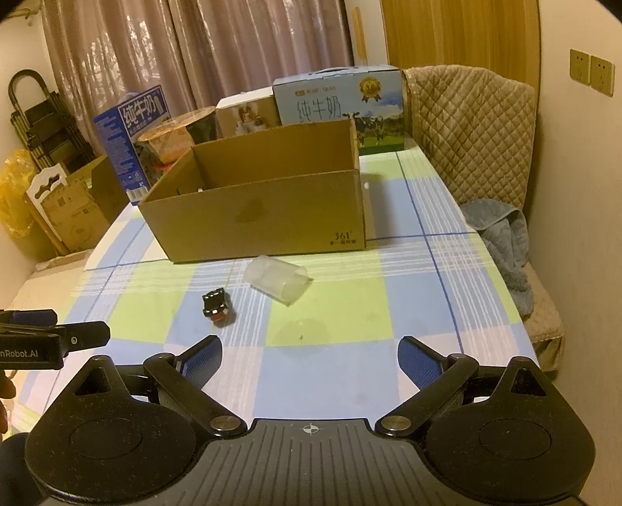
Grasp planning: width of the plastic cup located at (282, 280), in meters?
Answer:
The real width of the plastic cup located at (282, 280) is roughly 0.053 m.
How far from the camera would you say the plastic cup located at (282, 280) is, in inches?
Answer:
In camera coordinates, the plastic cup located at (282, 280) has a depth of 14.9 in.
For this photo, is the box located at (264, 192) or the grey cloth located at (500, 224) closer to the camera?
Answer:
When the box located at (264, 192) and the grey cloth located at (500, 224) are compared by distance to the camera, the closer is the box.
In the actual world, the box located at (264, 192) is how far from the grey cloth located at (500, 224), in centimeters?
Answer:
Taking depth into account, the box located at (264, 192) and the grey cloth located at (500, 224) are 68.2 cm apart.
